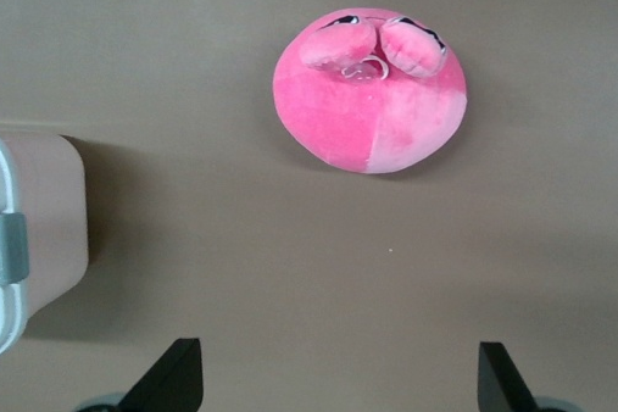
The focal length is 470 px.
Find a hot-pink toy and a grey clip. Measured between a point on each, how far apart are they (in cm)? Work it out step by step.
Hot-pink toy: at (368, 85), depth ~ 40.4 cm
Grey clip: at (5, 248), depth ~ 41.7 cm
Gap across the image ~ 35.4 cm
Depth gap = 41.7 - 40.4 = 1.3 cm
Distance = sqrt(gap across the image**2 + depth gap**2) = sqrt(35.4**2 + 1.3**2) = 35.4 cm
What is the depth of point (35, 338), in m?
0.600
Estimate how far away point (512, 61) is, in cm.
51.9
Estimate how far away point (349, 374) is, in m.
0.582
